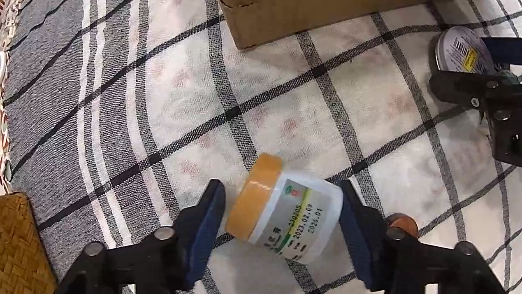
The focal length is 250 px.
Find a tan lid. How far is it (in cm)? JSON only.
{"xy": [253, 197], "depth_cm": 9.1}
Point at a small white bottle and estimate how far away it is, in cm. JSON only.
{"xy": [287, 212], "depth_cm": 9.0}
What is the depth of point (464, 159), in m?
0.13
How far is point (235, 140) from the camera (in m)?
0.13
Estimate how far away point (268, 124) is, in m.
0.13
